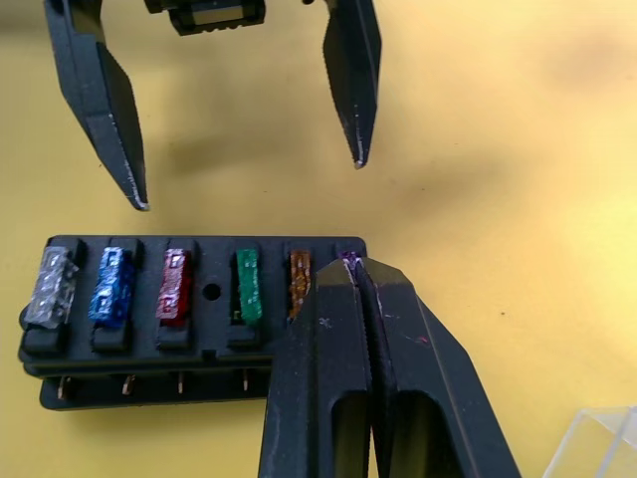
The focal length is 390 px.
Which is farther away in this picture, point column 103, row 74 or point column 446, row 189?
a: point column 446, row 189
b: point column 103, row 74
a: point column 446, row 189
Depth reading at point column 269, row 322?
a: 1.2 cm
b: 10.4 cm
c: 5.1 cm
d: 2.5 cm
b: 10.4 cm
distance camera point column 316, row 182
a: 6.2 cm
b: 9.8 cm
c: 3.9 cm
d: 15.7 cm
d: 15.7 cm
